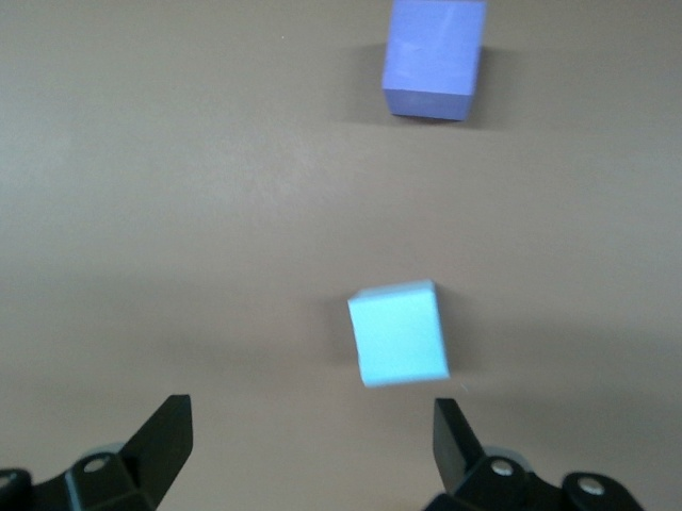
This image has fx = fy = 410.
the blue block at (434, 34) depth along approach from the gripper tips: 128 millimetres.
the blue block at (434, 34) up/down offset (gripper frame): Up 193 millimetres.
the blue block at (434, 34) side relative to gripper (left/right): Right.
